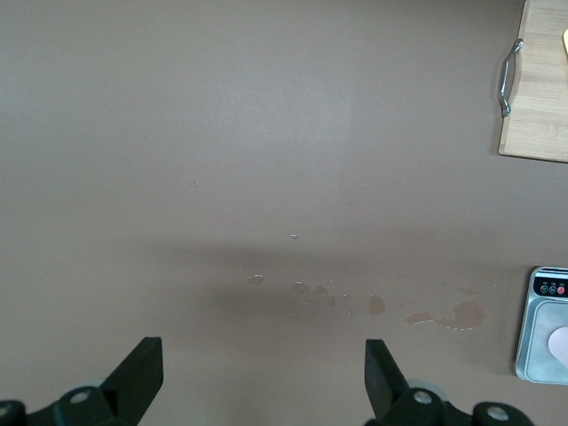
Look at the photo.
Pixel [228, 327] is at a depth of 58.7 cm.
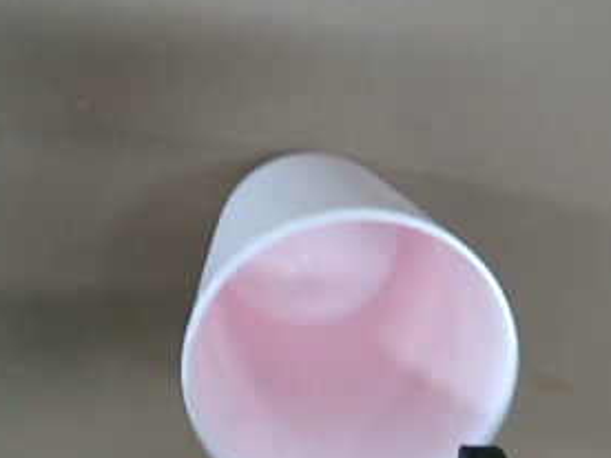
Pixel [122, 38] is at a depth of 24.3 cm.
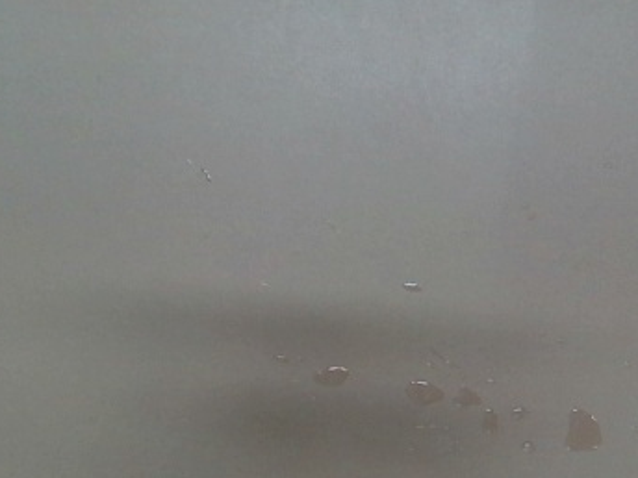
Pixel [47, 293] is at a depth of 58.6 cm.
